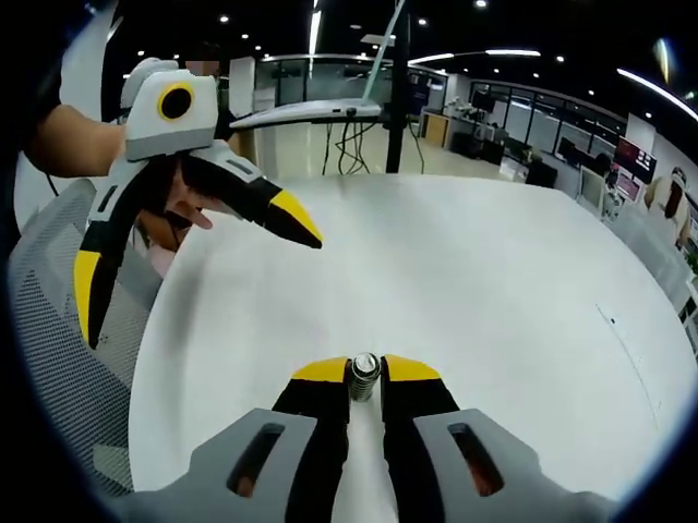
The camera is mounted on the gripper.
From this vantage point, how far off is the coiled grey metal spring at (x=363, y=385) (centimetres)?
approx. 11.6 cm
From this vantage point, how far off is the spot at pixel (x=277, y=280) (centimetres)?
approx. 22.6 cm
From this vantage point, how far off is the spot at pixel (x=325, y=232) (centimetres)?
approx. 29.8 cm
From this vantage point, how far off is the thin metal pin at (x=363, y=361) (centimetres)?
approx. 11.7 cm
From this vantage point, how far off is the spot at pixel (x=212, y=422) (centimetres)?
approx. 10.8 cm
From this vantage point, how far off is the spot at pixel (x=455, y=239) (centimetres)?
approx. 30.7 cm
